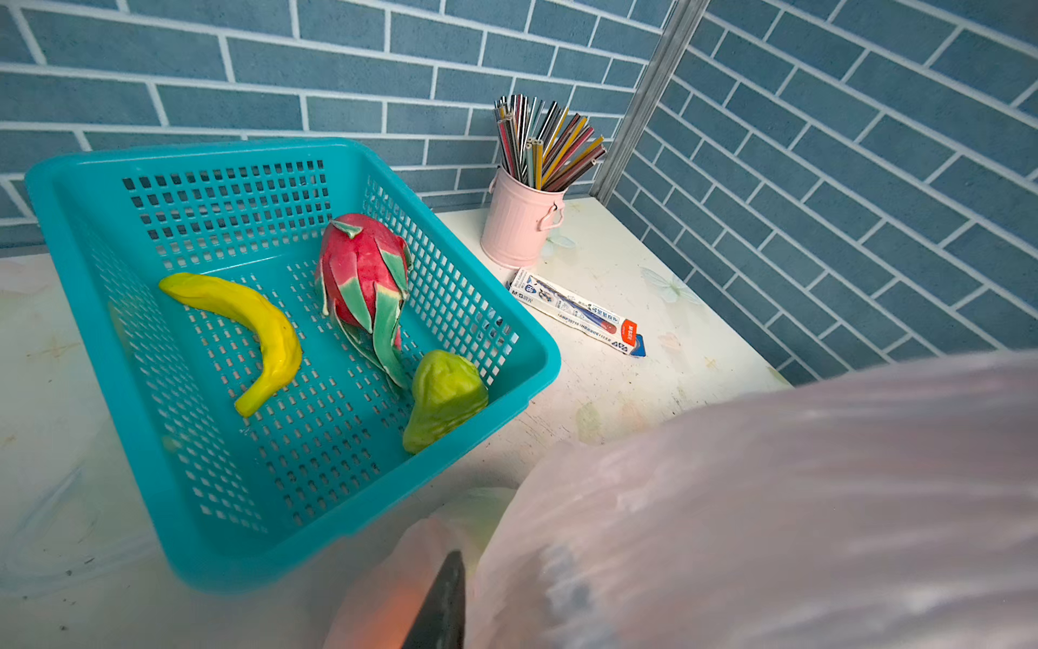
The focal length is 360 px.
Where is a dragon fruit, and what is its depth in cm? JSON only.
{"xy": [365, 258], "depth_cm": 33.0}
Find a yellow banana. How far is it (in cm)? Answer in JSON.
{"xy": [232, 300], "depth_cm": 32.6}
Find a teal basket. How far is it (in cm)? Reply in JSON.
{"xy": [257, 488], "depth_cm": 27.5}
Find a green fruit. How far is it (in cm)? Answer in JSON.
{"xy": [448, 390], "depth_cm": 30.0}
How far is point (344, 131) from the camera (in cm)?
44.0
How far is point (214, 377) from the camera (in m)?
0.31
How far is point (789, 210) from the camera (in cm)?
56.3
